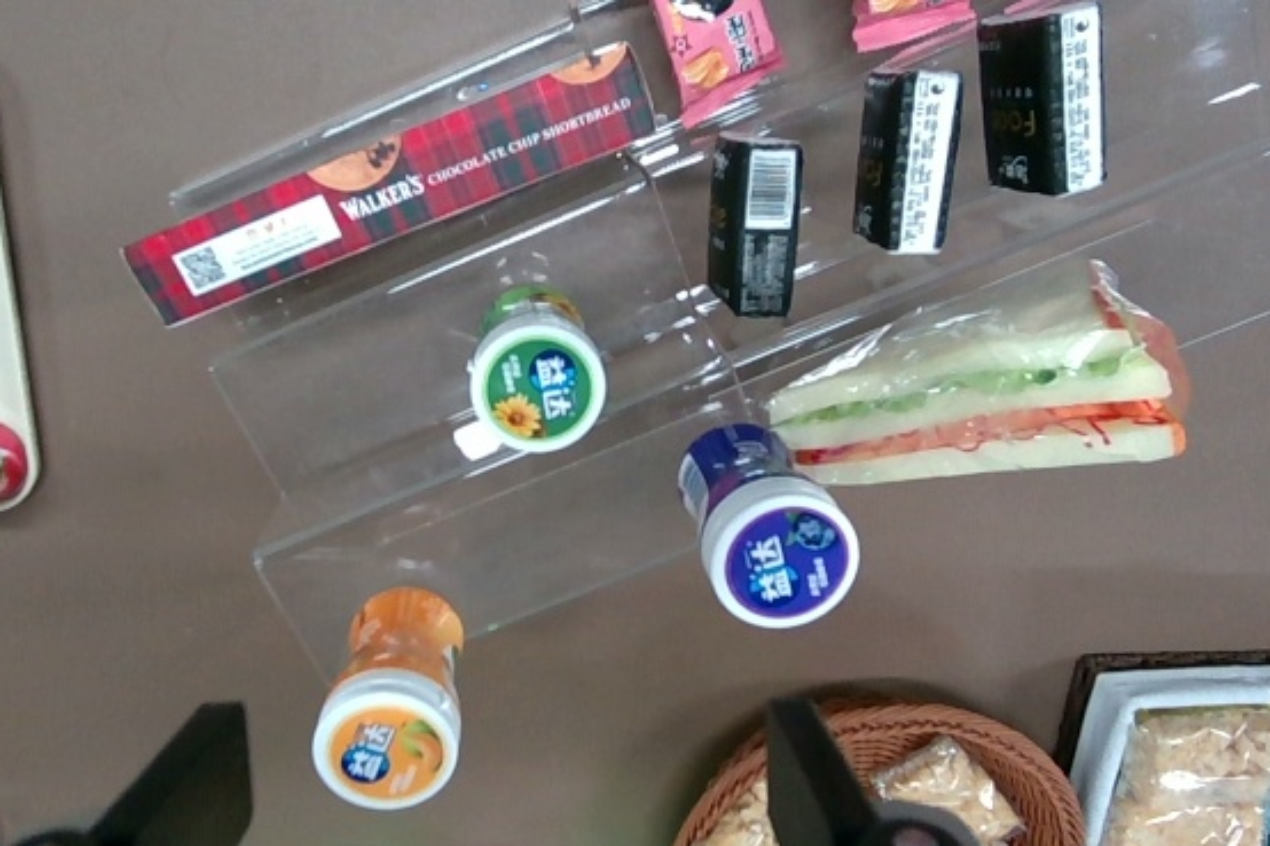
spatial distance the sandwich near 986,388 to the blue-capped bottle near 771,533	3.6 inches
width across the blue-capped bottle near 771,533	1.9 inches
